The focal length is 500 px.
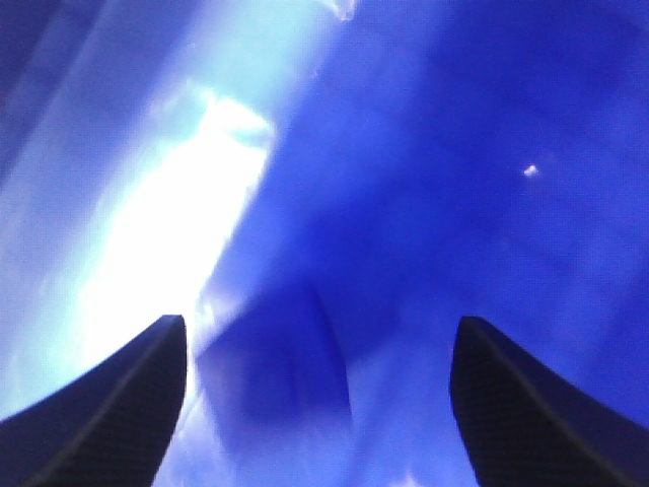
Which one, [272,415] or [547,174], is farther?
[547,174]

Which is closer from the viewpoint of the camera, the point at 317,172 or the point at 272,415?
the point at 272,415

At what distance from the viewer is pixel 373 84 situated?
229 millimetres

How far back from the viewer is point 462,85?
0.750ft

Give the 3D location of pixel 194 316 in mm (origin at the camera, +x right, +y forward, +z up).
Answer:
(-60, 233, -41)

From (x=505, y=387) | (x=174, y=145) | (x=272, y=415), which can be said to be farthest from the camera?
(x=174, y=145)

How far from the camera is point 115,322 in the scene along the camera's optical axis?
235mm

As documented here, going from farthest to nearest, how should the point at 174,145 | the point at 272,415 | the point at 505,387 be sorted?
1. the point at 174,145
2. the point at 272,415
3. the point at 505,387

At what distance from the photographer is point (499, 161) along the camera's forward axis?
0.739 feet

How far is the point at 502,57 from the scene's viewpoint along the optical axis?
23.0cm

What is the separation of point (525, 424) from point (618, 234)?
189 mm

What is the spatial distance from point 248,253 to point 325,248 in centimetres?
3.4

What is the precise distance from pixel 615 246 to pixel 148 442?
222 millimetres

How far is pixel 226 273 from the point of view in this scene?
0.730 feet

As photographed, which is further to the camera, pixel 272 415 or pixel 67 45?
pixel 67 45

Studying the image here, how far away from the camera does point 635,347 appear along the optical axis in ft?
0.757

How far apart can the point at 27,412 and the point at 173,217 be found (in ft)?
0.475

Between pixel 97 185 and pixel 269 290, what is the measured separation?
0.293ft

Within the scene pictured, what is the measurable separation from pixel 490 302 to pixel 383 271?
0.057 metres

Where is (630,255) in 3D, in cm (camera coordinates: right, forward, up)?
(14.2, 23.6, -1.3)

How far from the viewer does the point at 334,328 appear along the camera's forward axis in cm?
22.7

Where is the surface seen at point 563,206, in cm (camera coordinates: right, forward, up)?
(10.8, 22.9, 1.0)

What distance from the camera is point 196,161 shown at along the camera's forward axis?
0.218 metres
